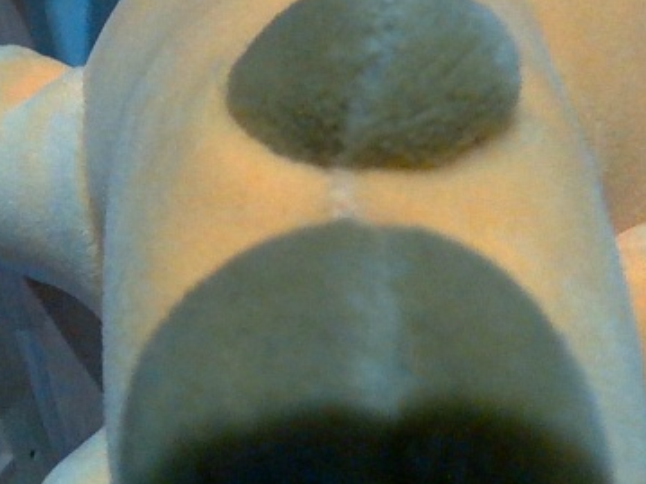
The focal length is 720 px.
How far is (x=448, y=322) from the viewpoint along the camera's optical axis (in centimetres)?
6.7

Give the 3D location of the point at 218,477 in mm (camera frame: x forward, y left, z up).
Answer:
(65, 10, -21)

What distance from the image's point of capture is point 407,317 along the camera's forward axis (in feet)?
0.218

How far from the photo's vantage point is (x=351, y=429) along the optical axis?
0.208 feet

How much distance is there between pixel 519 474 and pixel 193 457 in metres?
0.029

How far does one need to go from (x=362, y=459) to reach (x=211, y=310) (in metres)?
0.020

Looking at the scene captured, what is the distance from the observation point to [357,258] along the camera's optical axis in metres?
0.067

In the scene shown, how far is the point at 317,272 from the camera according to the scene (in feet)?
0.221

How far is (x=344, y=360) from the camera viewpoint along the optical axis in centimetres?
6.4

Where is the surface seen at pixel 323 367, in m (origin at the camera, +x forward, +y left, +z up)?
(0.064, 0.000, -0.011)

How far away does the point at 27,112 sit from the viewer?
0.389 feet

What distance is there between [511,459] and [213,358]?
0.028m

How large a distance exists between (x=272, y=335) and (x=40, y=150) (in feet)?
0.222

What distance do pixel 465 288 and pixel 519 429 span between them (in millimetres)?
13

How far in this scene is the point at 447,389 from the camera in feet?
0.214

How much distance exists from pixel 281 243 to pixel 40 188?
0.062 metres

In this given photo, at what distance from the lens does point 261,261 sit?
6.9 cm

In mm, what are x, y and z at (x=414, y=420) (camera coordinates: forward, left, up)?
(64, -8, -15)
